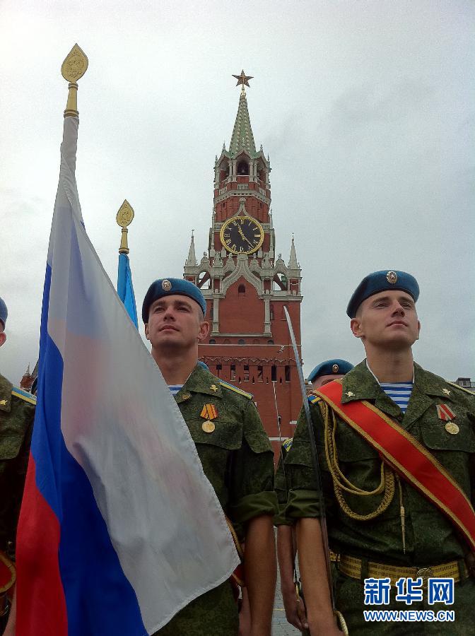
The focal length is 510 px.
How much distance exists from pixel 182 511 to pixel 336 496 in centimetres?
90

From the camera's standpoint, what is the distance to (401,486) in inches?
112

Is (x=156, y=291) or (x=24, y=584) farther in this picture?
(x=156, y=291)

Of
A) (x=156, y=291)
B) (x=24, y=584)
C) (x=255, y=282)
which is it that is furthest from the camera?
(x=255, y=282)

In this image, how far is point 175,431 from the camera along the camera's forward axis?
282 centimetres

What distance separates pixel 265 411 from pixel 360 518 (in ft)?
119

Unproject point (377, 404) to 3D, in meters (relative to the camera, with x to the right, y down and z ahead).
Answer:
(0.85, 0.53, 3.09)

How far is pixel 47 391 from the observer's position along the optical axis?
8.69 feet

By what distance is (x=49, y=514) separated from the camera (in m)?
2.38

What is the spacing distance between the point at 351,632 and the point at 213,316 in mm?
38067

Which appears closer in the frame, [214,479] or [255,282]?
[214,479]

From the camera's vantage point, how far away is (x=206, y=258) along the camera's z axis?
43.8 m

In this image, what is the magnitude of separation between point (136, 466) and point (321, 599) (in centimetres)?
117

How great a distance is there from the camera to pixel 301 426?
3145 millimetres

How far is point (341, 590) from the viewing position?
9.13 ft

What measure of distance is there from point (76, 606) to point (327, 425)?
5.33 ft

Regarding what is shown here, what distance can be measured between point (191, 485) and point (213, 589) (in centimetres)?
57

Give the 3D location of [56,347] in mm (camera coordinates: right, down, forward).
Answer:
(-965, 157, 2719)

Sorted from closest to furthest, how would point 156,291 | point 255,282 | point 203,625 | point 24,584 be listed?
point 24,584 < point 203,625 < point 156,291 < point 255,282

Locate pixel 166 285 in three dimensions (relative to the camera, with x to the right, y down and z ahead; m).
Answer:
(-0.51, -0.23, 3.62)

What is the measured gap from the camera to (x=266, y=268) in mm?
42938

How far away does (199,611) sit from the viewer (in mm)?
2641
